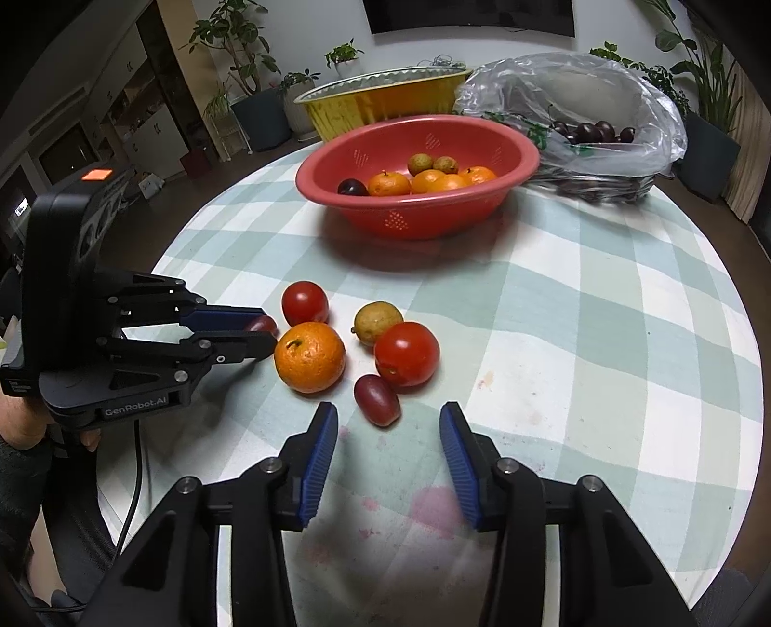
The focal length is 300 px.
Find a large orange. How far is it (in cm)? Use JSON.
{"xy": [309, 356], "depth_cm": 14.3}
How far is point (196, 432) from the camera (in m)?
0.16
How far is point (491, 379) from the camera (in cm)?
14.6
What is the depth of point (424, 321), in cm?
17.4
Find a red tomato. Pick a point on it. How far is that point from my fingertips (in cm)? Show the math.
Where the fingertips would meet: at (389, 416), depth ≈ 12.9 cm
Red tomato: at (408, 349), depth ≈ 13.3 cm
Forward = object depth − fingertip depth = 13.3 − 12.9 = 0.4 cm
Right of the fingertips ≈ 0.9 cm
Down from the fingertips ≈ -3.0 cm
Total distance = √(forward² + right² + down²) = √(0.4² + 0.9² + (-3.0)²) = 3.2 cm
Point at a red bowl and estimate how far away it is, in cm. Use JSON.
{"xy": [373, 149], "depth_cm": 26.5}
